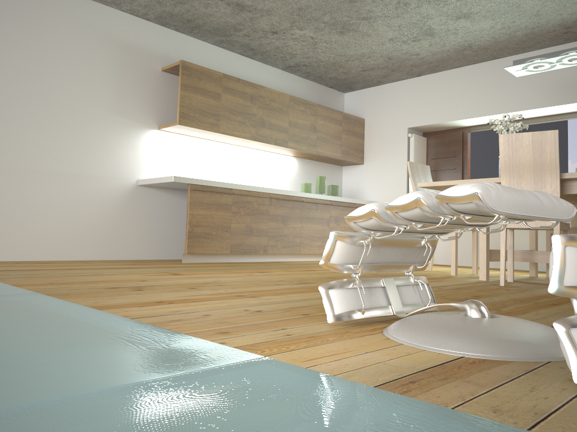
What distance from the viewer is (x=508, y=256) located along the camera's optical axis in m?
3.71

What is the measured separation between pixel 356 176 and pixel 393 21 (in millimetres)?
2655

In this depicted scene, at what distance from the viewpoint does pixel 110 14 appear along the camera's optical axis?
4845 mm

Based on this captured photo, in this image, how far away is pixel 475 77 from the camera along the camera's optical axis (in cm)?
605

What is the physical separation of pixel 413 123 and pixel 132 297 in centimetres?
526

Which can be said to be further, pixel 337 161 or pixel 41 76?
pixel 337 161

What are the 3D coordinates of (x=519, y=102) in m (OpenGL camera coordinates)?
(2.62, 1.12, -5.66)

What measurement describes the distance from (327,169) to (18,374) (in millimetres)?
6319

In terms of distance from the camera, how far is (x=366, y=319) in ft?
5.66

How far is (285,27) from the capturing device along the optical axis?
5.19m

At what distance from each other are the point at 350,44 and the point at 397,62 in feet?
2.69

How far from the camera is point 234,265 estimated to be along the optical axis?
15.2ft

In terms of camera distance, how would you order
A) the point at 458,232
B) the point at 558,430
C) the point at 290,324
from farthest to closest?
the point at 458,232
the point at 290,324
the point at 558,430

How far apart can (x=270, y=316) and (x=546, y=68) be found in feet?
11.6

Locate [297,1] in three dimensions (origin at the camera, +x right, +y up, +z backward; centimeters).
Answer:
(9, 184, -460)

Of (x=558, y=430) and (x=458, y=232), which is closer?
(x=558, y=430)

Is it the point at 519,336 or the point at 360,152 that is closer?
the point at 519,336

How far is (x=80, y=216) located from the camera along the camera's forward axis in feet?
15.0

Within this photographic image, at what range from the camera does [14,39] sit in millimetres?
4231

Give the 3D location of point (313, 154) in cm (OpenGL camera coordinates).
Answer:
(31, 60, -641)

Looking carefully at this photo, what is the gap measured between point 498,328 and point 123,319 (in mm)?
1098

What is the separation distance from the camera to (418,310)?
160cm

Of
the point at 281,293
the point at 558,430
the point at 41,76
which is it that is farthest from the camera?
the point at 41,76
